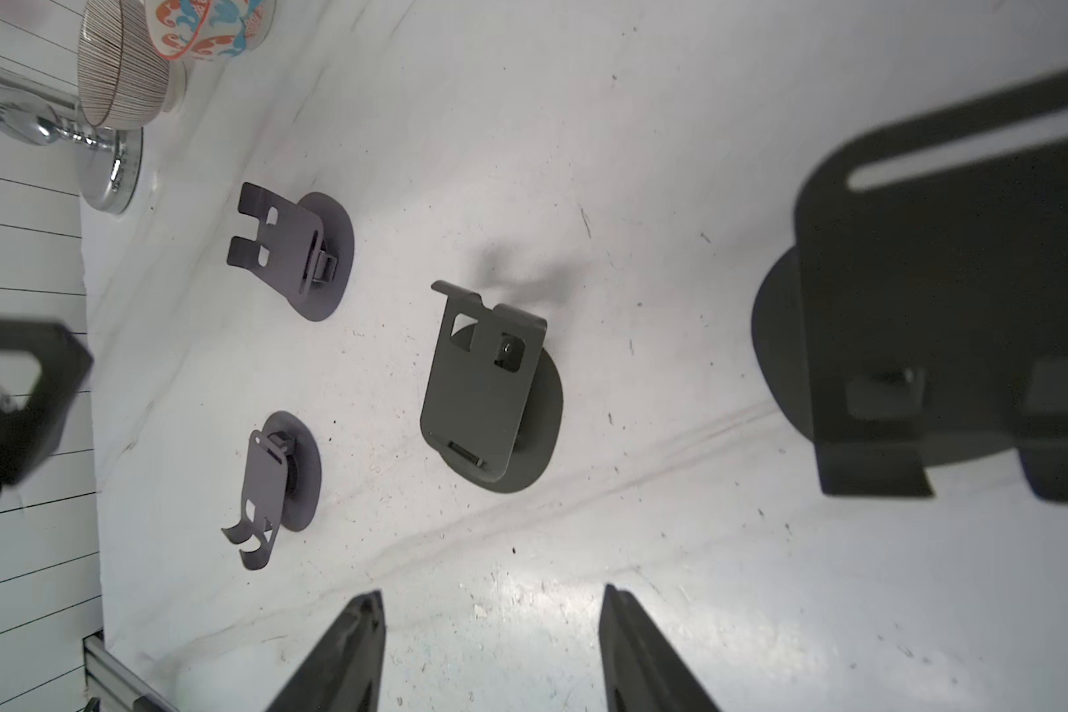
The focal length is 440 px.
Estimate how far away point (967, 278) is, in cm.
8.2
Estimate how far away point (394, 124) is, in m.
0.275
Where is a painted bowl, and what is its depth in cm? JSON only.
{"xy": [208, 12], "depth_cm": 29.7}
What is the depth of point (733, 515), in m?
0.176
